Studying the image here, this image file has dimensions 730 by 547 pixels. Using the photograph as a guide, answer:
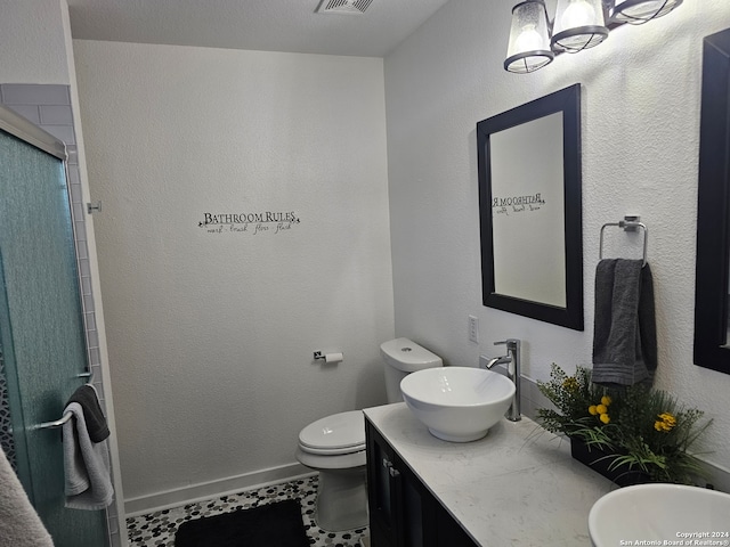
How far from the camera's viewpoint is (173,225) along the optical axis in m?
2.50

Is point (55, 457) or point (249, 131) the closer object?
point (55, 457)

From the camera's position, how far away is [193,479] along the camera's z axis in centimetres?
266

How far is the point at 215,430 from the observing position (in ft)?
8.78

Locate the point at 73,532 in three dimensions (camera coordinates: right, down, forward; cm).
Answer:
(-92, 82, 153)

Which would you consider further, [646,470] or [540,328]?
[540,328]

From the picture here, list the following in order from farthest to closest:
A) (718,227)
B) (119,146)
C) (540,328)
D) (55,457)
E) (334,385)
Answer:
(334,385)
(119,146)
(540,328)
(55,457)
(718,227)

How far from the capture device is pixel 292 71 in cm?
262

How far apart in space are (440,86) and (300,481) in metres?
2.25

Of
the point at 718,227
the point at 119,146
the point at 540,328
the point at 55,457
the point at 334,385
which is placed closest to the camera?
the point at 718,227

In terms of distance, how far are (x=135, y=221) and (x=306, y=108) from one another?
1.07m

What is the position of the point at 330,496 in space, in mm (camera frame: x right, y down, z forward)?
(-168, 1079, 2355)

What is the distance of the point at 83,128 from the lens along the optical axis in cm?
234

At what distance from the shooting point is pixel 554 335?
64.6 inches

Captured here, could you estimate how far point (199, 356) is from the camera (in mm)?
2613

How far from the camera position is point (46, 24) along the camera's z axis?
181 cm

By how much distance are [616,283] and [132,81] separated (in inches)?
91.1

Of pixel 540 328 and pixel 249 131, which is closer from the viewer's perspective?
pixel 540 328

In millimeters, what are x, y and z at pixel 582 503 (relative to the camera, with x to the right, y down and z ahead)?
(547, 579, 1226)

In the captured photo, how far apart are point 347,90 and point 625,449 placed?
2.23 metres

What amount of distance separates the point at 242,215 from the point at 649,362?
78.9 inches

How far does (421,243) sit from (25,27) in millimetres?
1856

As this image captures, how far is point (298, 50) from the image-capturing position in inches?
101
